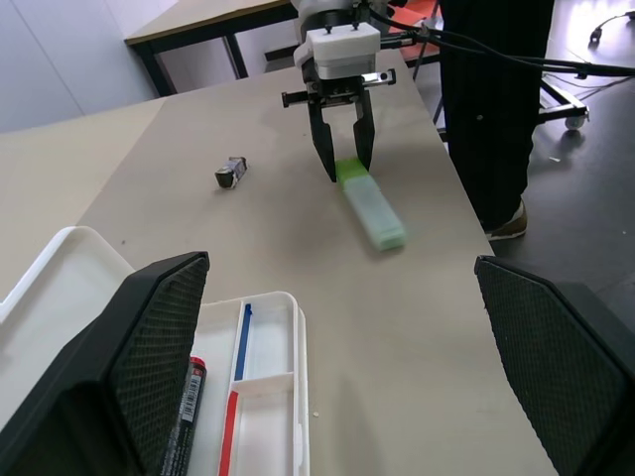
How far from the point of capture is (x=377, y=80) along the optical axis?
34.4 centimetres

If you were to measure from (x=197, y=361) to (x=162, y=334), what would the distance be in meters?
0.156

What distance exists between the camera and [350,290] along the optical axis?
25.0 centimetres

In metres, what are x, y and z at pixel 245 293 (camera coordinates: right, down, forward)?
(-0.049, 0.037, 0.266)

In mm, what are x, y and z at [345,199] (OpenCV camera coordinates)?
(24, -33, 328)

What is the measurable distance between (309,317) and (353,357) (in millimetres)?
40

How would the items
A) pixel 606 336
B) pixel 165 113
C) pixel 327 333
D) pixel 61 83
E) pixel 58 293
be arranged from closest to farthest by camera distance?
pixel 606 336 < pixel 58 293 < pixel 327 333 < pixel 165 113 < pixel 61 83

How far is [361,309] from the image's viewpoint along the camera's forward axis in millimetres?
237

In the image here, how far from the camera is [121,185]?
0.433m

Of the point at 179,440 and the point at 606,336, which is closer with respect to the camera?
the point at 606,336

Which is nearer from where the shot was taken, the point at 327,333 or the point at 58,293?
the point at 58,293

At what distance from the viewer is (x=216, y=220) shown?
13.29 inches

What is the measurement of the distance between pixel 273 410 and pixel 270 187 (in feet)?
0.706

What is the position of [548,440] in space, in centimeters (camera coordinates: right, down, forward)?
(4.4, 3.8, 7.3)

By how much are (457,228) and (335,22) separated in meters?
0.177

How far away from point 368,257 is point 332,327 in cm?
6.2

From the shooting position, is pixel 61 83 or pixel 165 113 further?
pixel 61 83

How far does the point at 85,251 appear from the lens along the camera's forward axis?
0.177 metres

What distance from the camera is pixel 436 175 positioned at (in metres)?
0.331

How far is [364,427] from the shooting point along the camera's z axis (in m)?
0.183

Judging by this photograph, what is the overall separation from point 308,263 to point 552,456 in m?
0.212

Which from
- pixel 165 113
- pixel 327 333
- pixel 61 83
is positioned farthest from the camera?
pixel 61 83

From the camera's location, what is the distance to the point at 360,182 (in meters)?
0.327
